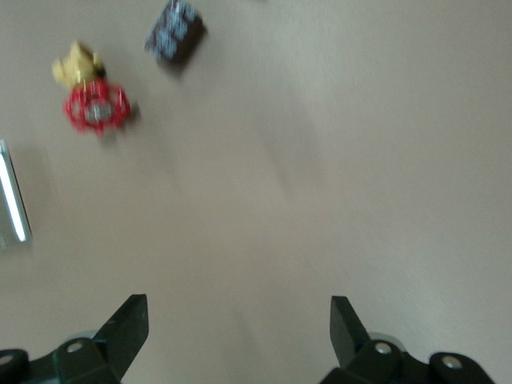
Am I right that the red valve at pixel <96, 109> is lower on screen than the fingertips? No.
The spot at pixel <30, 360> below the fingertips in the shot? Yes.
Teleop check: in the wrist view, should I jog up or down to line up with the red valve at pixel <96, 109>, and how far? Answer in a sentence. From the hand camera's perspective, the red valve at pixel <96, 109> is offset from the gripper centerline by 124 mm up.
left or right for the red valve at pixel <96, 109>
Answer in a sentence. Aligning the TCP with the red valve at pixel <96, 109> requires a shift to the left.
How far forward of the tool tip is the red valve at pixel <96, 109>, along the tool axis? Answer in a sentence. The axial distance from the jaws to the red valve at pixel <96, 109> is 96 mm.
